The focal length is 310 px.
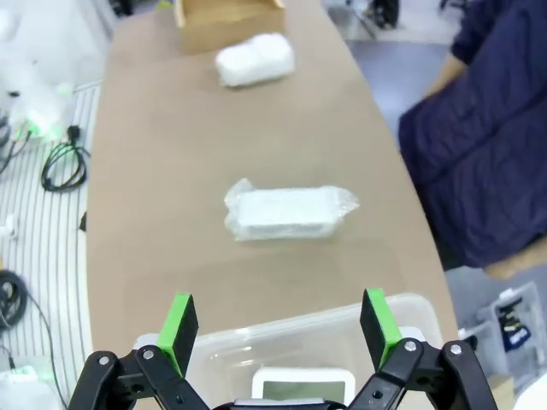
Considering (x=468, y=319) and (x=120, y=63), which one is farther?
(x=468, y=319)

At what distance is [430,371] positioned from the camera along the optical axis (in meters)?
0.085

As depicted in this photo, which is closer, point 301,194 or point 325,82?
point 301,194

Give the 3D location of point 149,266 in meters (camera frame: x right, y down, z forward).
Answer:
(-0.201, 0.088, 0.469)

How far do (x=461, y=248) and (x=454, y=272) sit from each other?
3.134ft

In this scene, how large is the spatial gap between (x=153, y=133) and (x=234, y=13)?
430mm

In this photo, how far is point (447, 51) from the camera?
6.783 ft

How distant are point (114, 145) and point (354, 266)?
0.500 meters

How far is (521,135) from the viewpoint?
0.377m

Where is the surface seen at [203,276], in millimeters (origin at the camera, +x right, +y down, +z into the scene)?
(-108, 99, 466)

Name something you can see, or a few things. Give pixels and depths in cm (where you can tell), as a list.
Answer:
- bare white clock (302, 384): 36.4 cm
- open brown cardboard box (226, 18)
- clear plastic tub (222, 349)

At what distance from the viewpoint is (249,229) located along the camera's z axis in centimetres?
43.6

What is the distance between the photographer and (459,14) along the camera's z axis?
2376mm

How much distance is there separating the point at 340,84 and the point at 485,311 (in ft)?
4.349

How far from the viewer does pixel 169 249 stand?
1.575 ft

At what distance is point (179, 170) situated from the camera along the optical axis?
0.534m

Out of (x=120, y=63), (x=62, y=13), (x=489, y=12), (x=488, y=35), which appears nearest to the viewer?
(x=489, y=12)

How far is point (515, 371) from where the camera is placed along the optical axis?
113.4 cm
